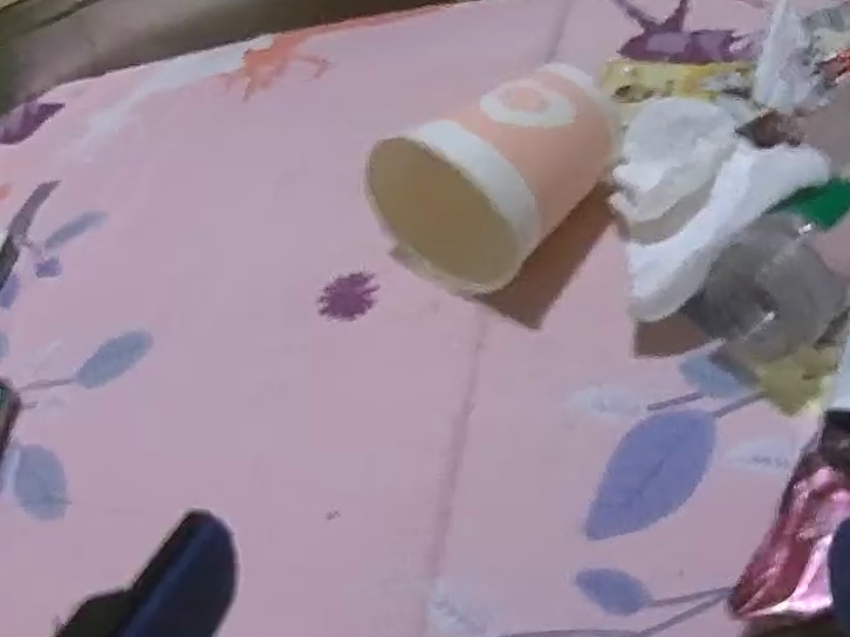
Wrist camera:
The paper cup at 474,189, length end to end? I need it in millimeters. 95 millimeters
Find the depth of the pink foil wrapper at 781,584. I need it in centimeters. 15.2 centimeters
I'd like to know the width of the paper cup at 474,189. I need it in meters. 0.054 meters
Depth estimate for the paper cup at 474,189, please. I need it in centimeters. 22.8 centimeters
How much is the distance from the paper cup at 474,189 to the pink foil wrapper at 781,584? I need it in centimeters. 14.8 centimeters
